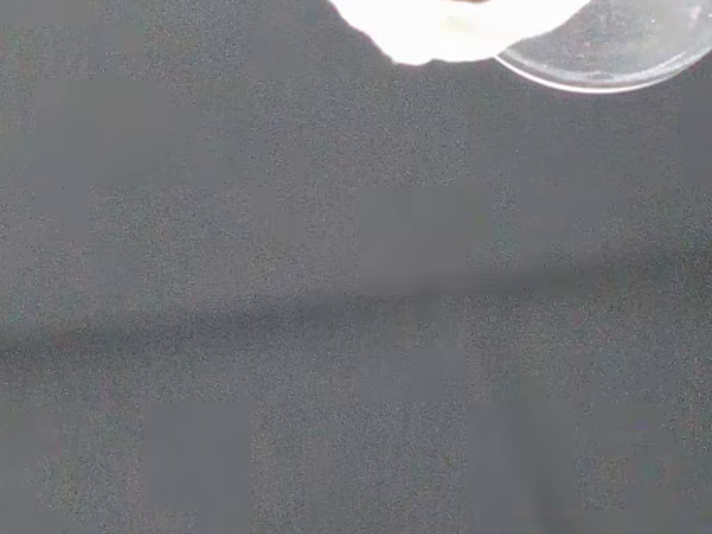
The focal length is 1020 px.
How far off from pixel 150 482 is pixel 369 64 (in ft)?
0.80

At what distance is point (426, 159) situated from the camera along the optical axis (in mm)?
475

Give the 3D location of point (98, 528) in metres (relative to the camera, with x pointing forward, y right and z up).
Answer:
(0.360, -0.089, -0.091)

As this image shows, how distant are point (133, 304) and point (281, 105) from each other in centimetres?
13.2

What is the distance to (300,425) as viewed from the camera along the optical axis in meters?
0.39

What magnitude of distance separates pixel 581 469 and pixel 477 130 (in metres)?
0.18

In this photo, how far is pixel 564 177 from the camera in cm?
47.1

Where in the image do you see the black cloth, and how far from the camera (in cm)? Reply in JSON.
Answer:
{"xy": [327, 371], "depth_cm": 40.2}

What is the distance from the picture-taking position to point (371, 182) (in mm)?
465

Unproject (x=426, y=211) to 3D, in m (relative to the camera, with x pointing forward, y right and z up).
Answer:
(0.455, 0.031, 0.025)

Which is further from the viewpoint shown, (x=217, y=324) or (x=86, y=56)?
(x=86, y=56)

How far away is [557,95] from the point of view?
1.661ft

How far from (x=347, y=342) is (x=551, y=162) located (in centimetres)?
14.0

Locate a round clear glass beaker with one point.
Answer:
(640,5)

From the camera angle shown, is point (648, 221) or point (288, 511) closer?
point (288, 511)

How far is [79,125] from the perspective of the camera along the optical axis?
0.48m

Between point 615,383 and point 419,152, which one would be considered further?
point 419,152

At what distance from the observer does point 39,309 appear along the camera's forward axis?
16.34 inches

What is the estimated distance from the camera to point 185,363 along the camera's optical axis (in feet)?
1.32
